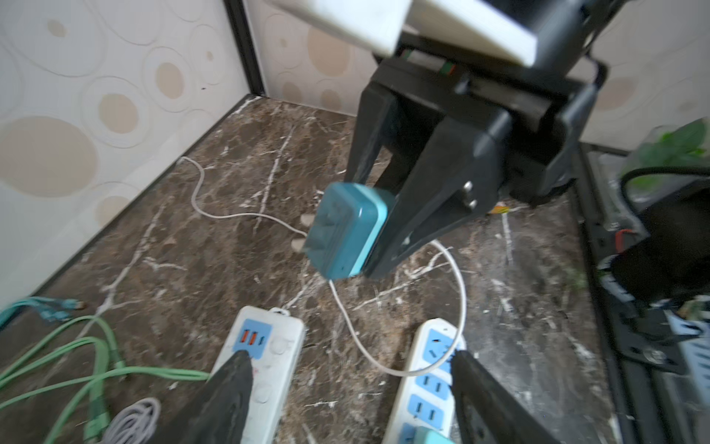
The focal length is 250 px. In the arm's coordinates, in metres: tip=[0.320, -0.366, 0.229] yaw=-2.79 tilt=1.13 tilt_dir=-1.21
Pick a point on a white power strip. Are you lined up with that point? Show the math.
White power strip: at (267, 333)
Where the gripper would land, going straight down: (354, 408)
Gap right in the image: about -0.097 m
Gap up in the image: about 0.063 m
Image right, in the arm's axes = (cos(yaw), sin(yaw)) = (cos(-2.79), sin(-2.79)) = (-0.939, -0.344)
Image up, in the arm's axes = (-sin(yaw), cos(yaw)) = (0.344, -0.939)
Move = gap right * image right + gap up * image up = -0.097 * (-0.939, -0.344) + 0.063 * (0.344, -0.939) = (0.113, -0.026) m
Target = tip + move = (0.320, -0.366) + (0.113, -0.026) = (0.433, -0.392) m
Distance to move = sqrt(0.113^2 + (-0.026)^2) = 0.116 m
Lined up (within 0.02 m)? 0.116 >= 0.02, so no
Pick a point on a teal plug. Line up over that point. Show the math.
Teal plug: at (351, 215)
Where the gripper would land, going straight down: (354, 408)
Gap right in the image: about 0.001 m
Gap up in the image: about 0.047 m
Image right, in the arm's axes = (cos(yaw), sin(yaw)) = (cos(-2.79), sin(-2.79)) = (-0.939, -0.344)
Image up, in the arm's axes = (-sin(yaw), cos(yaw)) = (0.344, -0.939)
Move = gap right * image right + gap up * image up = 0.001 * (-0.939, -0.344) + 0.047 * (0.344, -0.939) = (0.015, -0.044) m
Target = tip + move = (0.320, -0.366) + (0.015, -0.044) = (0.335, -0.410) m
Distance to move = sqrt(0.015^2 + (-0.044)^2) = 0.046 m
Lined up before moving (within 0.02 m)? 0.046 >= 0.02, so no
